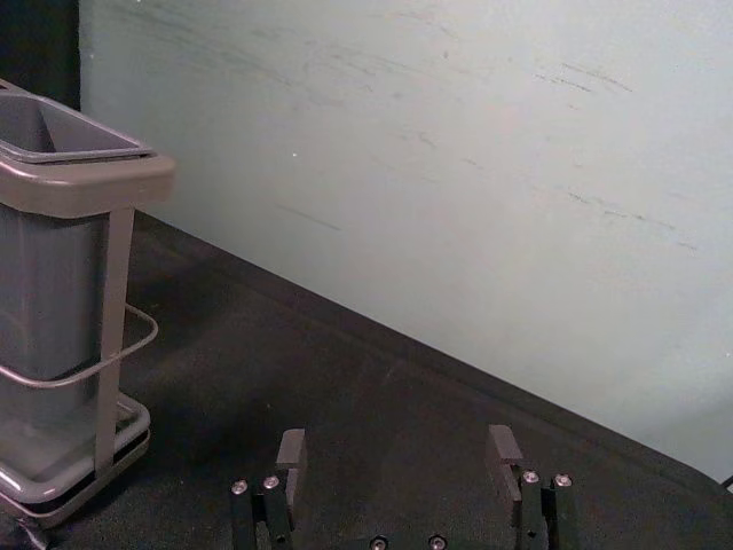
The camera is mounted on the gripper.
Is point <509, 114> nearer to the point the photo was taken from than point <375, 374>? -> No
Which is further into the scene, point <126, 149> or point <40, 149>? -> point <40, 149>
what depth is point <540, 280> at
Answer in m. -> 0.674
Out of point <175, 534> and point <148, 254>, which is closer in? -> point <175, 534>
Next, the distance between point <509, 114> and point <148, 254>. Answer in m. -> 0.485
